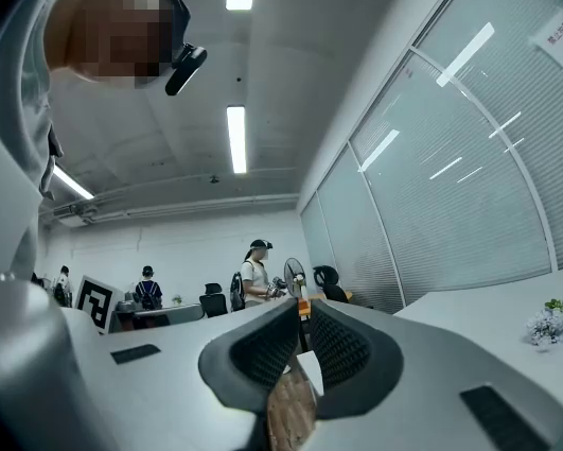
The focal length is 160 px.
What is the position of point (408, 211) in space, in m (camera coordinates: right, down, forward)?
(1.012, -0.105, 1.050)

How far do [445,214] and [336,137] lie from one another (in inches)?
66.15

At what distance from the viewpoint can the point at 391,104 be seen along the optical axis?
3.273 feet

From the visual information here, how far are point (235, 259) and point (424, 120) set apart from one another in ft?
12.576

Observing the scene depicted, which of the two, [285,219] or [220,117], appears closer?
[220,117]

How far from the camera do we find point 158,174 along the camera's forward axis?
361.3 cm

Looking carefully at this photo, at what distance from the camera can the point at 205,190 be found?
3920 mm

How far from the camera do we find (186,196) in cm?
384.5

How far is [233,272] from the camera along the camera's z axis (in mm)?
3505

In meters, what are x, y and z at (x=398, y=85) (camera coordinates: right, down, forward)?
(0.952, -1.196, 0.867)

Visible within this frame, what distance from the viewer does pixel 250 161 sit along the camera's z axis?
3.782 m

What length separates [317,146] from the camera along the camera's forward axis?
253.0cm

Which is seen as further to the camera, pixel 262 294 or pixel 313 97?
pixel 313 97

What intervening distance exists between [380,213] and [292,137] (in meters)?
2.662

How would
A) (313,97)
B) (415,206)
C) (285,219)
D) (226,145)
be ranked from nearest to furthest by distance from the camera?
(415,206) → (313,97) → (226,145) → (285,219)

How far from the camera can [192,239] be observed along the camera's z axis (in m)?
3.647

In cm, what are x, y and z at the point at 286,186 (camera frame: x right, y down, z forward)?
(13.0, -103.8, 418.1)

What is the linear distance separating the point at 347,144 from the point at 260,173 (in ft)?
8.837

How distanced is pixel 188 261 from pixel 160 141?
2.659m

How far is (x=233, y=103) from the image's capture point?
7.864ft

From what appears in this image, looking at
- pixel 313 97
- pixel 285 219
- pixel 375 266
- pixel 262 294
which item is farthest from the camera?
pixel 285 219

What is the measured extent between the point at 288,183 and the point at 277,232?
1.380 metres

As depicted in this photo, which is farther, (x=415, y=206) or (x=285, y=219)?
(x=285, y=219)
